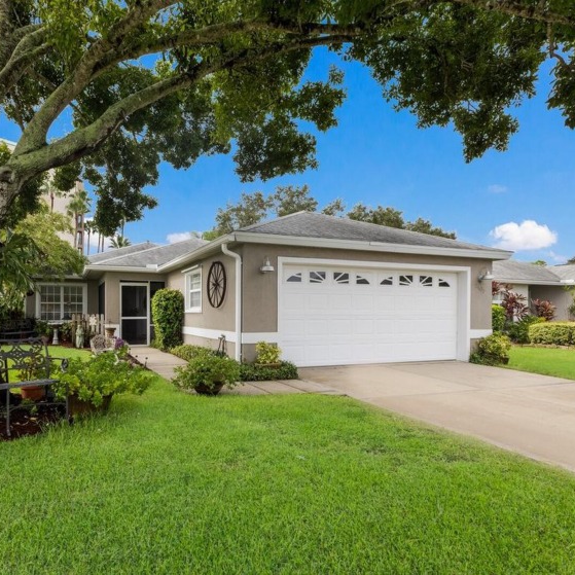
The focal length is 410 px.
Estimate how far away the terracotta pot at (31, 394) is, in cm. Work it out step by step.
Edges: (20, 393), (45, 393)
Physical span ≈ 32.9 cm
Span in pixels = 45 - 20 = 25 px
Depth = focal length × physical span / span in pixels = 410 × 32.9 / 25 = 539.6 cm
